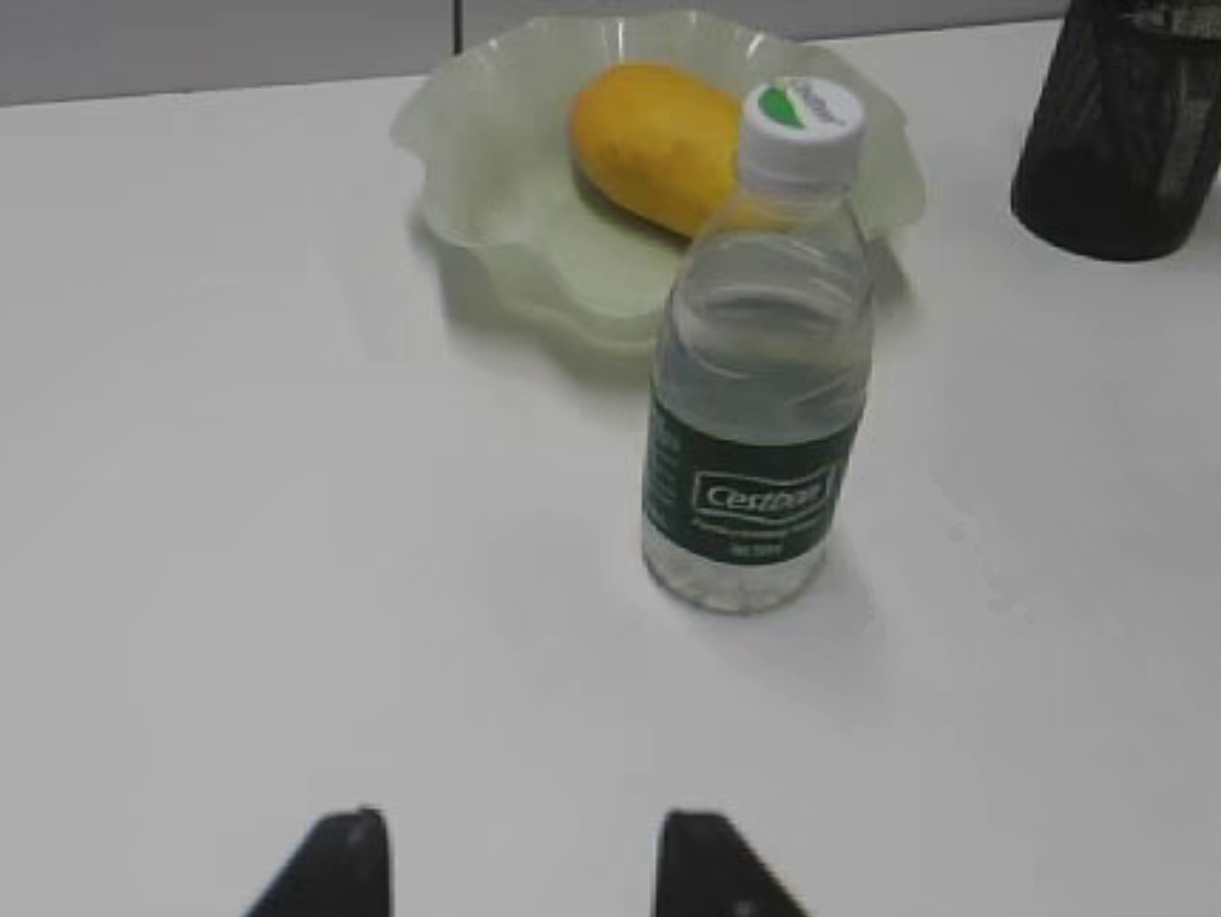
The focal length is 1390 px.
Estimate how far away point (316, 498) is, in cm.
48.8
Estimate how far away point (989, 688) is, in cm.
43.5
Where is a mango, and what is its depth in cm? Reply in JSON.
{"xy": [651, 149], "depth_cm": 56.5}
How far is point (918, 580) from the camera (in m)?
0.465
